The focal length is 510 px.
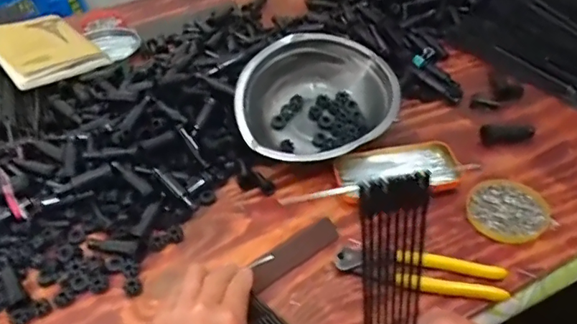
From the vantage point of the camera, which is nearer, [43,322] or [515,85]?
[43,322]

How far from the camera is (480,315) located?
50.1 centimetres

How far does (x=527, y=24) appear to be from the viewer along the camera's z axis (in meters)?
0.82

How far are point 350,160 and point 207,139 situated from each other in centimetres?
19.0

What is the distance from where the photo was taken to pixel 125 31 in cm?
95.3

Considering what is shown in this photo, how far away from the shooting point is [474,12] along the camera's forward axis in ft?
2.94

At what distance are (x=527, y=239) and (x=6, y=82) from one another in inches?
30.96

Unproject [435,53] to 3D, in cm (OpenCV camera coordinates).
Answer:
(23.3, -17.2, 80.3)

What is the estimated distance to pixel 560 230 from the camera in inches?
21.24

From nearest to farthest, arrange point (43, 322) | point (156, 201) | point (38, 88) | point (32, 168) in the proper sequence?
1. point (43, 322)
2. point (156, 201)
3. point (32, 168)
4. point (38, 88)

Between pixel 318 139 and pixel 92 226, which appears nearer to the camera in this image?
pixel 92 226

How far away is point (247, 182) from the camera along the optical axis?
623mm

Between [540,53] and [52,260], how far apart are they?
707 millimetres

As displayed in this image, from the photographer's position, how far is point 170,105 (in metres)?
0.71

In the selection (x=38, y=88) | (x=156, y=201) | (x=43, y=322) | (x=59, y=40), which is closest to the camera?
(x=43, y=322)

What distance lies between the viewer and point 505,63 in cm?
80.2

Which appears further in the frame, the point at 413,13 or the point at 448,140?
the point at 413,13

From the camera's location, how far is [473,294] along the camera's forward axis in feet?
1.59

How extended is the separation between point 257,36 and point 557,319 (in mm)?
694

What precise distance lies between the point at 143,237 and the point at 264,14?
59.4 cm

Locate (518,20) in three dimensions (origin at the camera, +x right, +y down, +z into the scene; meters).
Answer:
(0.377, -0.232, 0.832)

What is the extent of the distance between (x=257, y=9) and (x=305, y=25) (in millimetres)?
243

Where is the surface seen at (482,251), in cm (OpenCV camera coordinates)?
(19.9, 9.2, 52.2)
